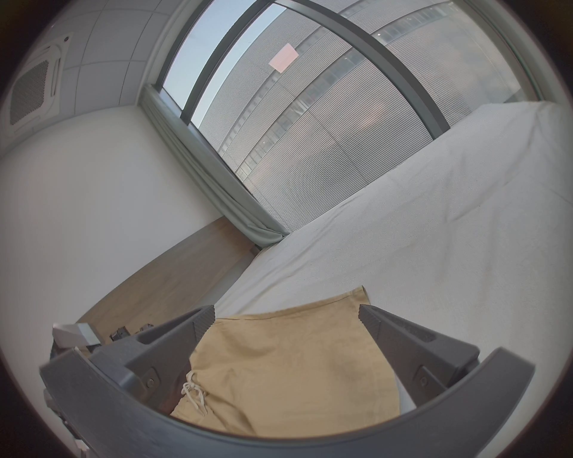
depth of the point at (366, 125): 77.0 cm
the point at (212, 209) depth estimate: 133.2 cm
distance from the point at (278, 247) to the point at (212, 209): 73.8 cm
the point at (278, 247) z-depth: 105.7 cm
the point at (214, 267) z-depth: 105.8 cm
